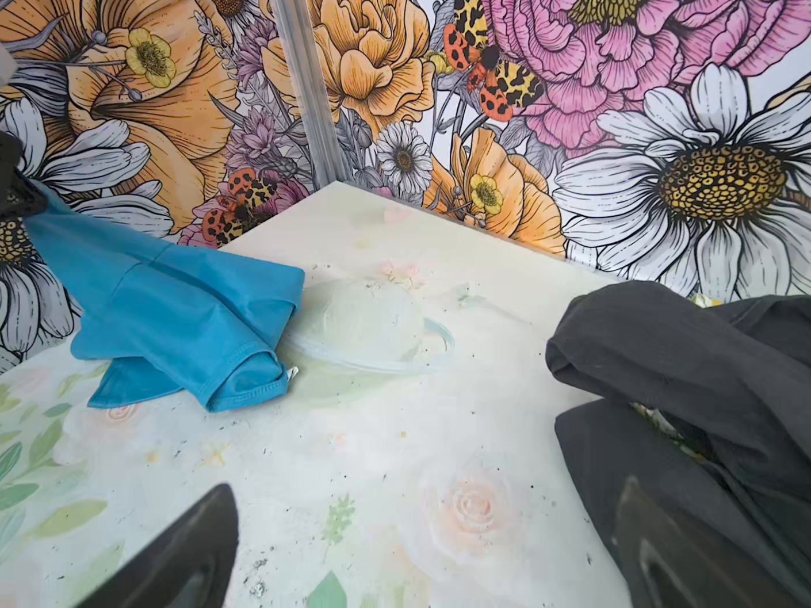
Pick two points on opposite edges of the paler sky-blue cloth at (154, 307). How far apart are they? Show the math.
Real span ~ 17.2 cm
Opposite edges: (123, 405), (175, 245)
Span in the image = sqrt((175 - 123)**2 + (405 - 245)**2) = 168 px
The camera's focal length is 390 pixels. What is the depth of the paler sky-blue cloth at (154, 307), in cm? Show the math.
Distance = focal length * real span / span in the image = 390 * 17.2 / 168 = 39.9 cm
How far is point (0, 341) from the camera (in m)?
0.495
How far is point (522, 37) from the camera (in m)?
0.446
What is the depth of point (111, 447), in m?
0.381
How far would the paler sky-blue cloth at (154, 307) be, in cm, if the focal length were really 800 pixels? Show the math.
Distance = focal length * real span / span in the image = 800 * 17.2 / 168 = 81.9 cm
